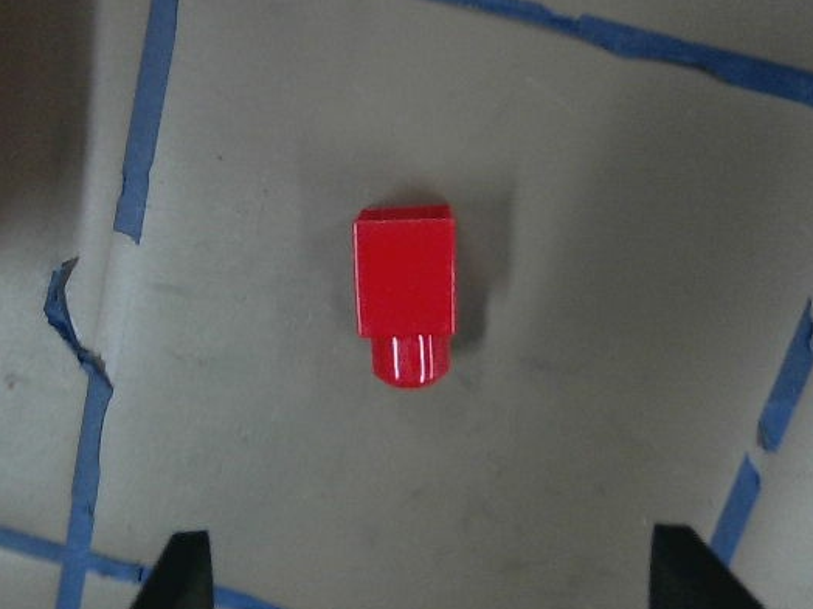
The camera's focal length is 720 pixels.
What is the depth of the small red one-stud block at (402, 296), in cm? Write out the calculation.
Physical size ≈ 3.1 cm
Opposite edges: (356, 296), (456, 296)
Size in pixels = 456 - 356 = 100 px
Depth = focal length × physical size / size in pixels = 720 × 3.1 / 100 = 22.3 cm
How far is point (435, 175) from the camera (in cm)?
24.2
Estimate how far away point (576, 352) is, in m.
0.25
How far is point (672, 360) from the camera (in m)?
0.25
